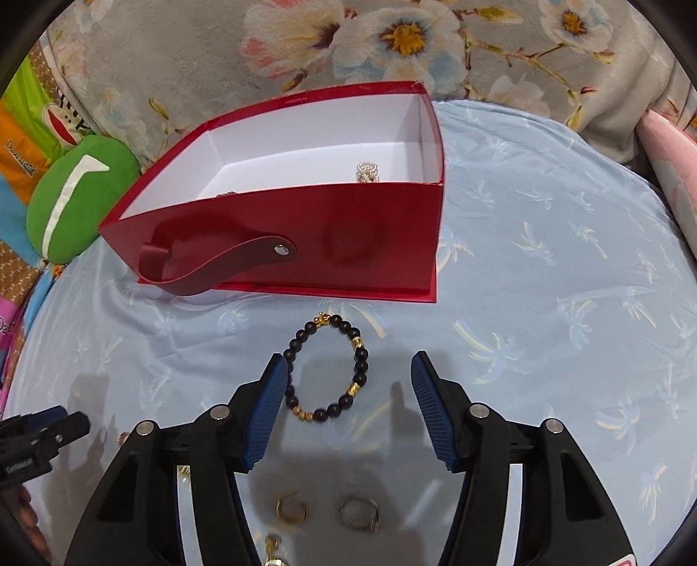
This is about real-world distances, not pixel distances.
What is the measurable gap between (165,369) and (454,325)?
0.22 meters

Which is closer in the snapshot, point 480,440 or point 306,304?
point 480,440

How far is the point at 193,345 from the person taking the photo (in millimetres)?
185

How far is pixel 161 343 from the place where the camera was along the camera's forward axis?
190 mm

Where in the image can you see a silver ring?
[359,513]

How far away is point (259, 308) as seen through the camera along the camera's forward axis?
0.650 feet

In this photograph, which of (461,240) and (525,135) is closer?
(461,240)

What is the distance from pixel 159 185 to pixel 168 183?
0.056 ft

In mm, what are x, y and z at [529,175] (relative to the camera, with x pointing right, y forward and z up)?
(229, 264, 149)

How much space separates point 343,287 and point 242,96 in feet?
1.43

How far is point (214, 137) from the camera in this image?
0.33 m

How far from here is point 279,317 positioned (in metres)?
0.19

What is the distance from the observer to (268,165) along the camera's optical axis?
34.0 cm

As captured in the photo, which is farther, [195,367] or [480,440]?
[195,367]

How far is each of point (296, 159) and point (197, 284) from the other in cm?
24.5

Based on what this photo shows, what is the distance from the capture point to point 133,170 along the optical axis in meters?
0.45

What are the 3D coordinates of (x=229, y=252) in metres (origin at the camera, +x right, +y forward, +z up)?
(-0.077, 0.159, 0.026)

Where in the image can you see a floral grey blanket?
(392,43)

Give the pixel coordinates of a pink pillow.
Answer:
[671, 148]

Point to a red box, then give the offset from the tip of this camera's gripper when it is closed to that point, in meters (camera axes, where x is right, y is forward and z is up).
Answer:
(305, 235), offset (-0.027, 0.025, 0.070)

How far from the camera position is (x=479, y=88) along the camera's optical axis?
0.33 metres

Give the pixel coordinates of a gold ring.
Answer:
(292, 509)
